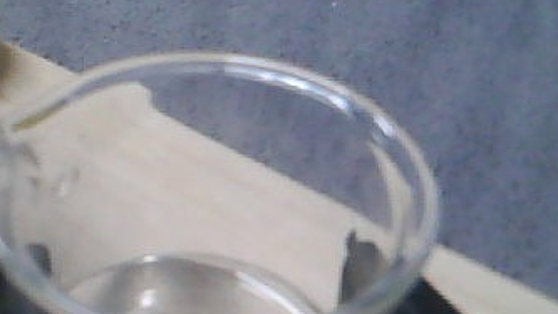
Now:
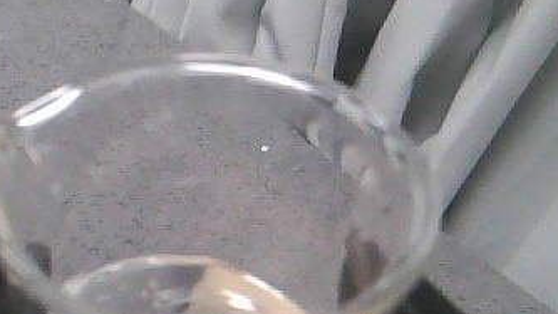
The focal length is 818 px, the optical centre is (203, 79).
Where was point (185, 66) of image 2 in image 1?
moved
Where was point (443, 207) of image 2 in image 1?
out of view
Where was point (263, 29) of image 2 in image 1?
out of view
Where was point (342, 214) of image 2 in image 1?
moved
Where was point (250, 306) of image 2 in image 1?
moved
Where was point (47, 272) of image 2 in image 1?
on the gripper
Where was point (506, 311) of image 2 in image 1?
out of view
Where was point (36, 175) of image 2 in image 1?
moved
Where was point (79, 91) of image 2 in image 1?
moved
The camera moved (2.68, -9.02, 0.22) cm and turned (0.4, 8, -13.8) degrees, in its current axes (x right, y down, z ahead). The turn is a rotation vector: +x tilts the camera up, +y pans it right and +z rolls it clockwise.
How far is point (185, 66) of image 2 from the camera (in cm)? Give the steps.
Match in image 1: it moved, so can't triangulate
Depth ≈ 12.6 cm
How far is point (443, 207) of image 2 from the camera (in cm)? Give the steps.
Match in image 1: out of view, so can't triangulate
Depth ≈ 55.8 cm
